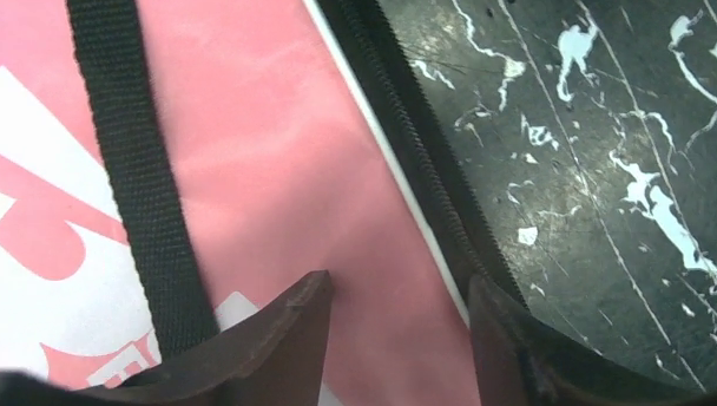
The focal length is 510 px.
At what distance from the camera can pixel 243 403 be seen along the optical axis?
0.07 m

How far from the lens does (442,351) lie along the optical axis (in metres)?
0.15

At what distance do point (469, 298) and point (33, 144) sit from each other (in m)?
0.13

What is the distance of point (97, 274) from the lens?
0.16 metres

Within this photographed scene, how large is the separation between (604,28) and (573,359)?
3.98 inches

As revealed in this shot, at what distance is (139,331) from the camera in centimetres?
15.6

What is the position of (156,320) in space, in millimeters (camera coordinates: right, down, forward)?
(-58, 34, 153)

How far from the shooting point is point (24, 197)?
0.509 ft

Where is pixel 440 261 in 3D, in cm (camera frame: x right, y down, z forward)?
(2.4, 1.7, 14.6)

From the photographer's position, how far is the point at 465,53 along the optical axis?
145 millimetres

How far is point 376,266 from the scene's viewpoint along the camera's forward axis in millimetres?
147

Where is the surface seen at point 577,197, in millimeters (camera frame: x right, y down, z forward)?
(66, -2, 148)

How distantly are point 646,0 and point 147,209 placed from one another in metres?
0.15

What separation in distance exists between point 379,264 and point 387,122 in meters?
0.04

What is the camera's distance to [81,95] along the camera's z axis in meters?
0.15

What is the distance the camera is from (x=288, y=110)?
144 mm

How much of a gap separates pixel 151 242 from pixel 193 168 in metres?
0.03
